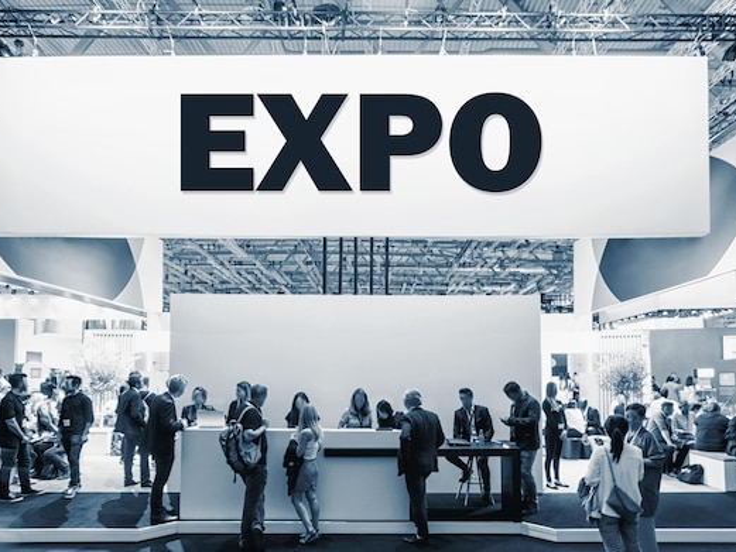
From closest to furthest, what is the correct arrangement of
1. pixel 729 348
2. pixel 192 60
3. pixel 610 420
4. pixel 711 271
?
1. pixel 610 420
2. pixel 192 60
3. pixel 711 271
4. pixel 729 348

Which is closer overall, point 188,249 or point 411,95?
point 411,95

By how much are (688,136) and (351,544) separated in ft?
14.6

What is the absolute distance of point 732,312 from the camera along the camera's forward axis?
2673 centimetres

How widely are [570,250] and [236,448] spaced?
52.4 ft

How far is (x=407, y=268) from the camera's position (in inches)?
966

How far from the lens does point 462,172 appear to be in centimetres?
590

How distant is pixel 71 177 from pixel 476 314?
218 inches

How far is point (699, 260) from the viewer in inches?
361

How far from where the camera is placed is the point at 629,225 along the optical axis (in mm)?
5888

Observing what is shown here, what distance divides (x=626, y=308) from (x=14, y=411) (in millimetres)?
12549

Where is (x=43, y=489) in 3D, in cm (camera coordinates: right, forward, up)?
(-407, 944, -267)

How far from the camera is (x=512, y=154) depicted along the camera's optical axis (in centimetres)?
591

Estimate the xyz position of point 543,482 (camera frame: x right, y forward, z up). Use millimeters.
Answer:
(2189, 9565, -2579)

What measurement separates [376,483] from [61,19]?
6.35 m

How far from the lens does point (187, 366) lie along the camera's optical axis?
9718 mm

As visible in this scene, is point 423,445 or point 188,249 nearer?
point 423,445

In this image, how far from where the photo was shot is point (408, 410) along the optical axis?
689cm

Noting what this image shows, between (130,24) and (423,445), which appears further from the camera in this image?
(130,24)

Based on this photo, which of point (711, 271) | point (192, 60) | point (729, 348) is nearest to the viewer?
point (192, 60)

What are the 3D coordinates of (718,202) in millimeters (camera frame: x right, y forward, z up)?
(4052, 8894, 850)

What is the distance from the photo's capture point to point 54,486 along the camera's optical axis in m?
9.66

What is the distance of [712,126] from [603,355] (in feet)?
18.7
